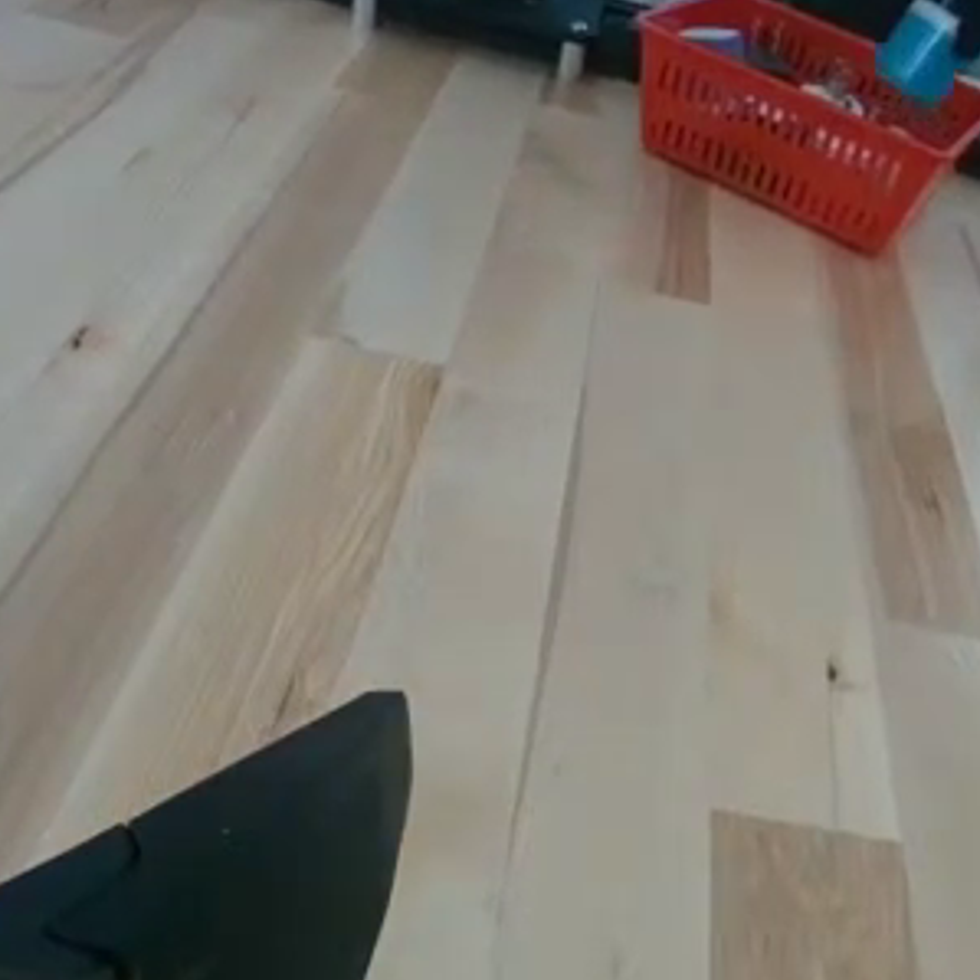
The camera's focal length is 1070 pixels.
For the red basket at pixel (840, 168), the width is 0.14 m.
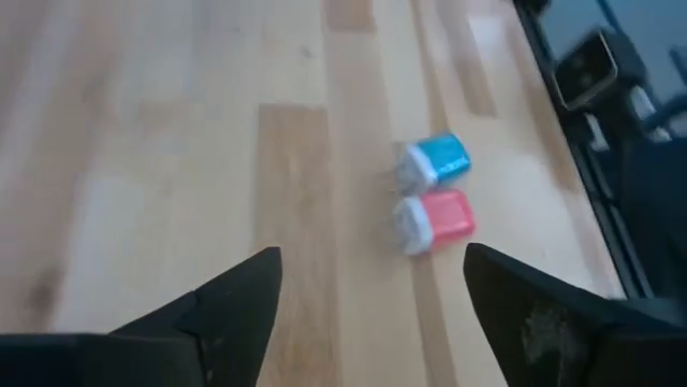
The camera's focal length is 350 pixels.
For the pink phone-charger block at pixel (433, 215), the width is 0.03 m.
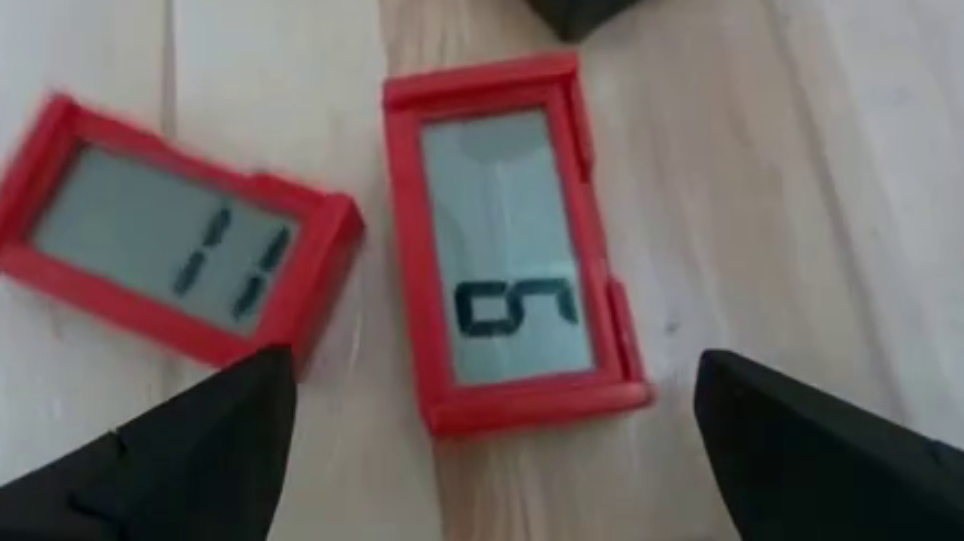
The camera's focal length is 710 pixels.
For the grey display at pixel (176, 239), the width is 0.02 m.
